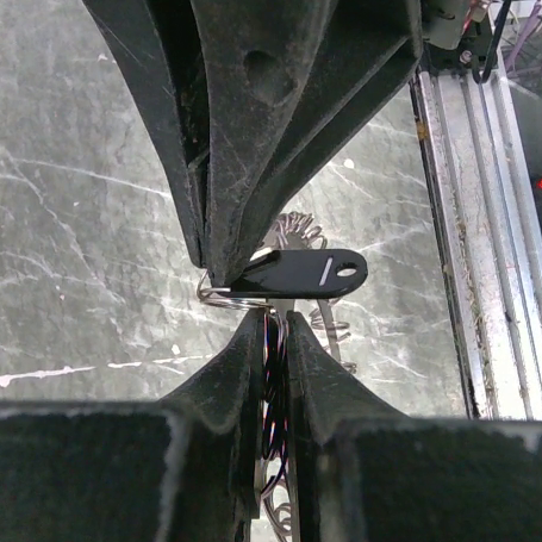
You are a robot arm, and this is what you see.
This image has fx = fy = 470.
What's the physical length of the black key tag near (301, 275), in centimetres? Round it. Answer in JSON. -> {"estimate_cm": 4}
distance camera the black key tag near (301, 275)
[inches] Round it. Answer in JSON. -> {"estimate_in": 5}
